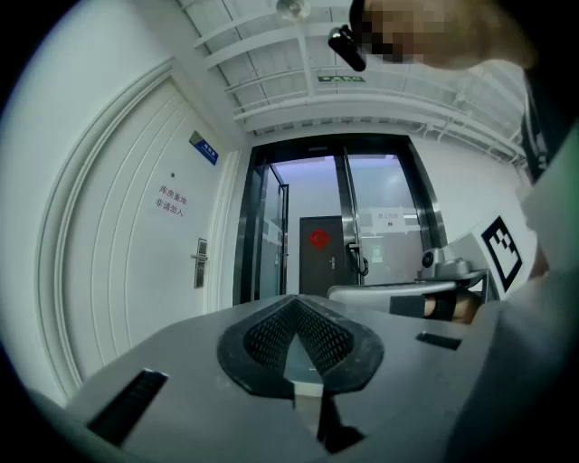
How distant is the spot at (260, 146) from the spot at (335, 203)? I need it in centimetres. Roughly 290.6 cm.
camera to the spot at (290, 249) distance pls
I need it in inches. It's about 145.0 in away.
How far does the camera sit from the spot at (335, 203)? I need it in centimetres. Its depth is about 380.0 cm.
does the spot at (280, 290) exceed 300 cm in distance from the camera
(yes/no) No
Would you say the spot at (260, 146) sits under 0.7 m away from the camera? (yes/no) No
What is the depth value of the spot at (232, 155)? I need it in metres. Somewhere near 1.063 m.
